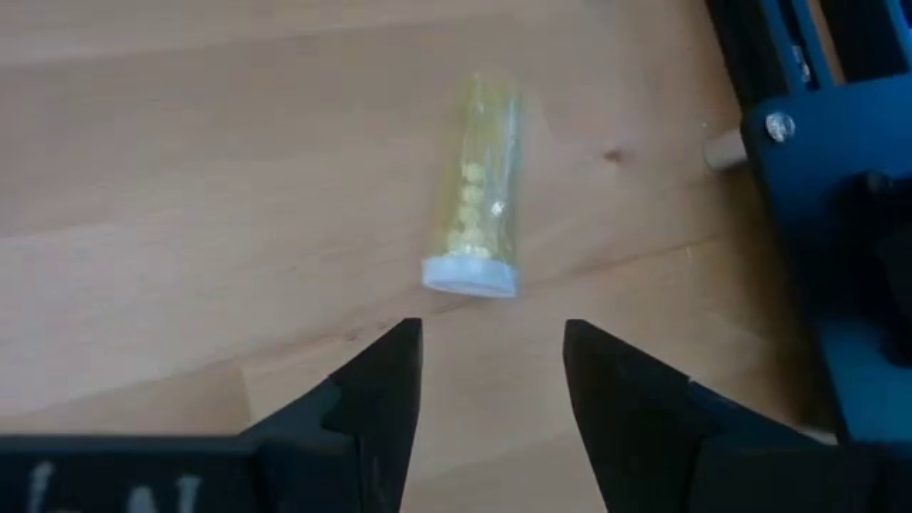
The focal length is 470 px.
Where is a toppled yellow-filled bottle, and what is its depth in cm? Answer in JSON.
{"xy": [478, 188], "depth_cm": 14.8}
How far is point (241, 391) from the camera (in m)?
0.129
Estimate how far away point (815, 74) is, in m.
0.155
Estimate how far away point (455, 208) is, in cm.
14.6
